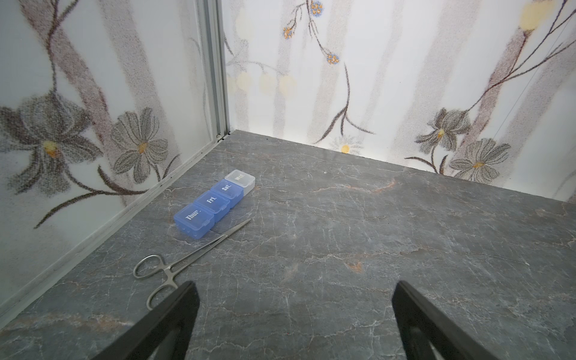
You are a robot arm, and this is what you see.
### Quick one: depth of the blue pill box at (215, 203) (cm)? Round it.
26cm

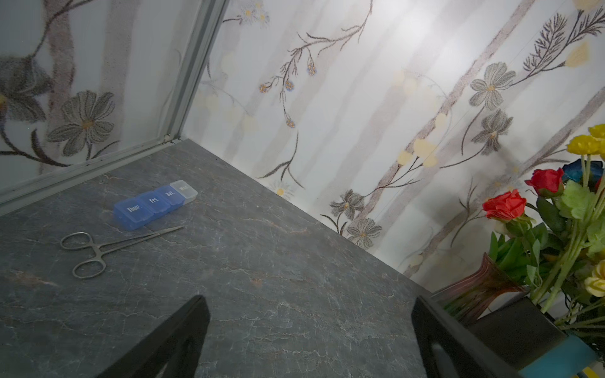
### Quick one: depth of the spot at pixel (358, 46) (cm)? Round it.
47cm

